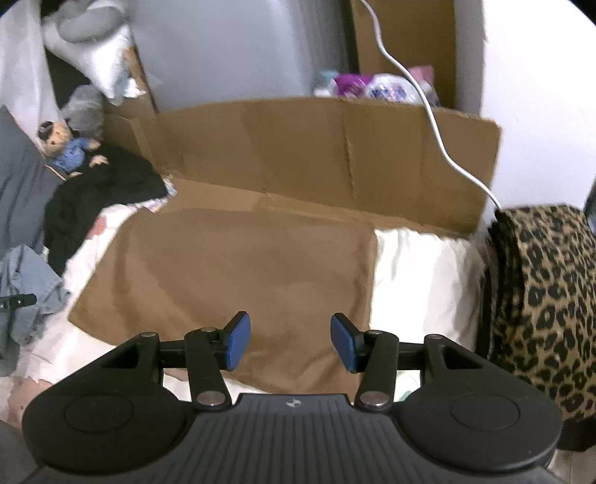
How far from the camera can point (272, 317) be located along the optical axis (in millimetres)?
362

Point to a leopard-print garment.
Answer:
(547, 298)

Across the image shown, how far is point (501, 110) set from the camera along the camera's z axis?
0.258m

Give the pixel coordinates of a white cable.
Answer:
[432,122]

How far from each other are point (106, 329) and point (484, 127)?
671 mm

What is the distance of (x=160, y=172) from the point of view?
791mm

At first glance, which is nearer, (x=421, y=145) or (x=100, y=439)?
(x=100, y=439)

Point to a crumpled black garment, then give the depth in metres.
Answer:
[93, 201], 0.540 metres

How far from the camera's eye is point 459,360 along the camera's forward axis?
0.237 ft

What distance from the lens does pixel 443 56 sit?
0.466 metres

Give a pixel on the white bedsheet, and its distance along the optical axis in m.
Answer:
[416, 274], 0.370 m

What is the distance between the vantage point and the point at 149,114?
624 mm

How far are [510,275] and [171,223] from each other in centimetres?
59.4

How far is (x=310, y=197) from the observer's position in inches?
22.29

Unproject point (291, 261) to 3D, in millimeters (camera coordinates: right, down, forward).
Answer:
(-6, 13, 427)

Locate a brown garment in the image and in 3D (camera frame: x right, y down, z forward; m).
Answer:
[238,274], at (-0.089, 0.034, 0.432)

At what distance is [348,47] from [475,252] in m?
0.583

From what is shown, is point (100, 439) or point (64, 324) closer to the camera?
point (100, 439)

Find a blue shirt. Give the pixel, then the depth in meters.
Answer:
(67, 149), 0.628 meters

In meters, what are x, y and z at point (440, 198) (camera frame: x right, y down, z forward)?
(0.239, -0.090, 0.408)

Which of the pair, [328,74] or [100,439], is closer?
[100,439]

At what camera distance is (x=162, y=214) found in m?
0.595

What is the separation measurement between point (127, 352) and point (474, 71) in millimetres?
492
